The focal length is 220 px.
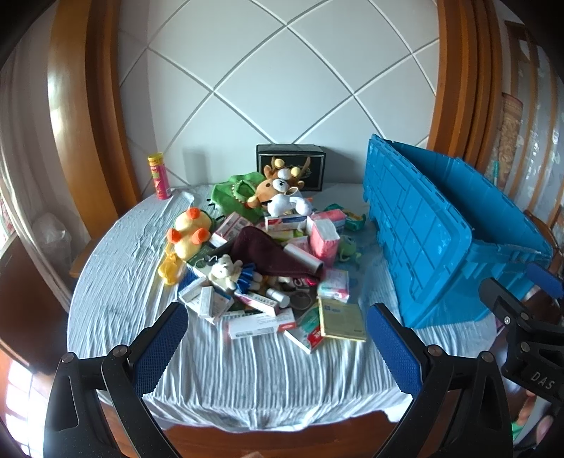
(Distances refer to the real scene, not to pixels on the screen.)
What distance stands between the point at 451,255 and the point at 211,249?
0.51m

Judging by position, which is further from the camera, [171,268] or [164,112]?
[164,112]

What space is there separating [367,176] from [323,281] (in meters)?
0.41

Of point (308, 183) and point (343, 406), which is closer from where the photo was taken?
point (343, 406)

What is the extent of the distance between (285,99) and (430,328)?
94.1cm

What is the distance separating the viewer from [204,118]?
2.577 feet

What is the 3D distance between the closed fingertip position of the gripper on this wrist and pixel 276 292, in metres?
0.32

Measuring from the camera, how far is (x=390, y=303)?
476mm

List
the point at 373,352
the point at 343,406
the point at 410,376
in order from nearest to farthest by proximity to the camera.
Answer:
1. the point at 410,376
2. the point at 343,406
3. the point at 373,352

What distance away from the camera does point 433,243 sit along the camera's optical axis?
0.946 feet

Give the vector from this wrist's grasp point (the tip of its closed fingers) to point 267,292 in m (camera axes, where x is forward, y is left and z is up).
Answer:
(0.326, 0.024, -0.075)

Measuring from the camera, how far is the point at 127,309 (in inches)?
17.40

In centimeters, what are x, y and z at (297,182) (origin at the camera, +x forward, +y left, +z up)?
(68.9, -6.3, 18.9)

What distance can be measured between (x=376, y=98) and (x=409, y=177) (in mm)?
649

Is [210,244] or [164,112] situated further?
[164,112]

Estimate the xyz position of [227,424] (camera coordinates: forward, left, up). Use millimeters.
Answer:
(353, 115, -419)

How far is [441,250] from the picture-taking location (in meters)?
0.26

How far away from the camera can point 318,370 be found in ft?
1.19

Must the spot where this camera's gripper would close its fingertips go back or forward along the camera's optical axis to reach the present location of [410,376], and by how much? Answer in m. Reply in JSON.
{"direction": "back", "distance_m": 0.069}

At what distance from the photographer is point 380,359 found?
0.37m

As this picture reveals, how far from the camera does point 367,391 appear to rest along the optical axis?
318 millimetres

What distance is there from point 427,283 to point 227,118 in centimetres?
90.0

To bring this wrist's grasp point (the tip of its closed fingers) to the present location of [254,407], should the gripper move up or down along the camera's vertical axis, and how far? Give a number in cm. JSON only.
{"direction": "down", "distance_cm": 26.5}

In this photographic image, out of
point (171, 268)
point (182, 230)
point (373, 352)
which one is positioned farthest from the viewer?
point (182, 230)

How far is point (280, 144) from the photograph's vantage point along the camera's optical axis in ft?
2.84

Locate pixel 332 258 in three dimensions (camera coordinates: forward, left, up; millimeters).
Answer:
(524, -132, -43)

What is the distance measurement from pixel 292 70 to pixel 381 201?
638mm
